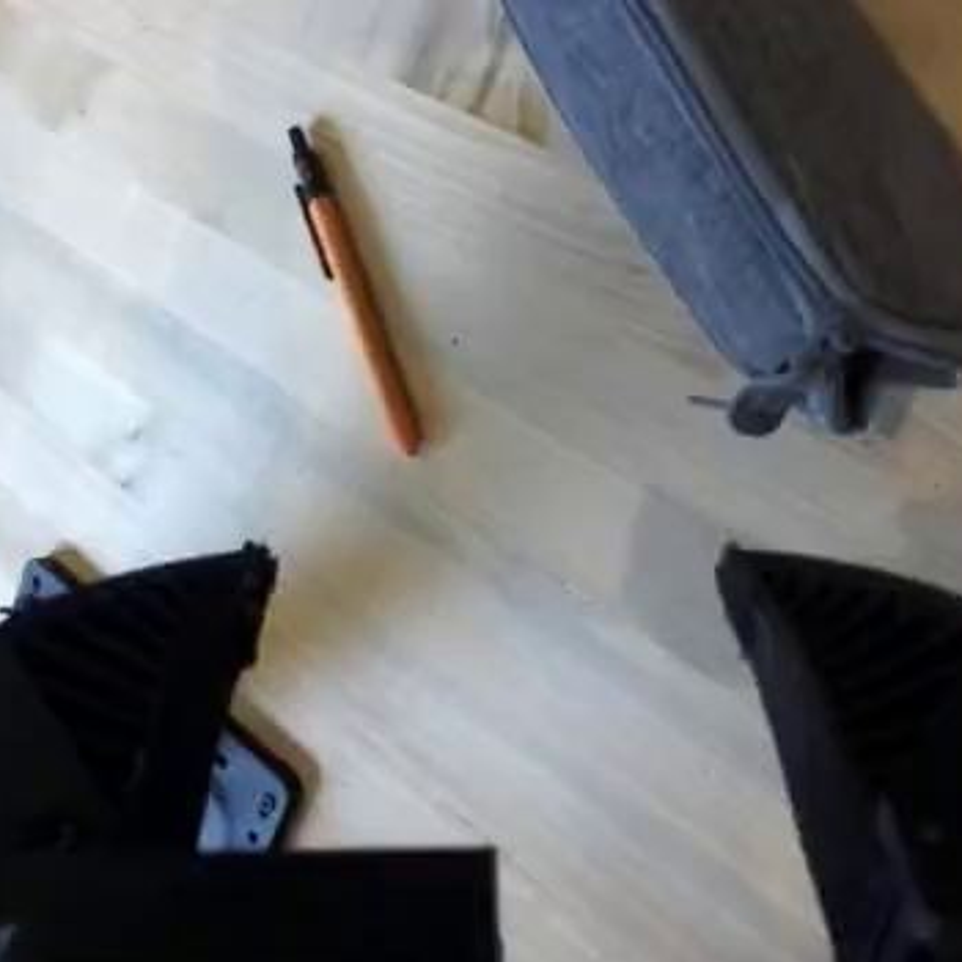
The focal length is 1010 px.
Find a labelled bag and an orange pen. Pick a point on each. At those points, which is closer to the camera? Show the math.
Labelled bag: at (776, 155), depth: about 24.2 cm
Orange pen: at (328, 232), depth: about 40.9 cm
Depths: 24.2 < 40.9
Closer: labelled bag
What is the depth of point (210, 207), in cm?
45.4
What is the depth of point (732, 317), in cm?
28.8
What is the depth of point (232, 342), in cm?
45.4
